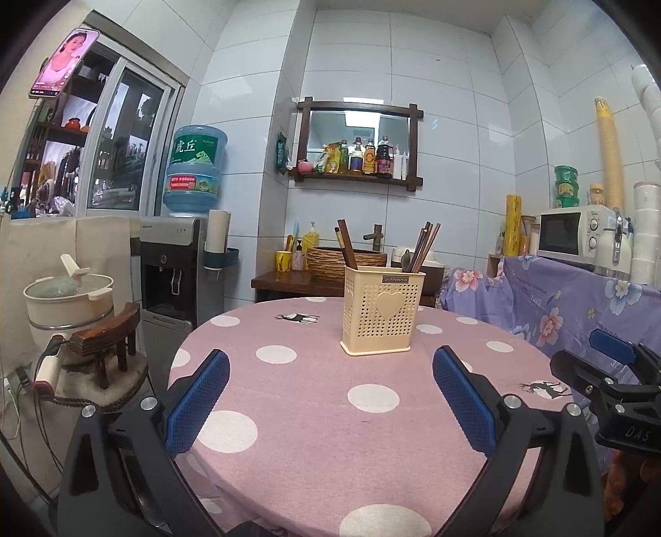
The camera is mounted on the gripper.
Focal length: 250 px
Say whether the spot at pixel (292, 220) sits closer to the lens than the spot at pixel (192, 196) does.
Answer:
no
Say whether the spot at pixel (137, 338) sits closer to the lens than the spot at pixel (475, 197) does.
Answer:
yes
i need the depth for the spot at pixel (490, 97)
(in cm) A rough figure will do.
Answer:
The camera is separated from the spot at pixel (490, 97) by 120 cm.
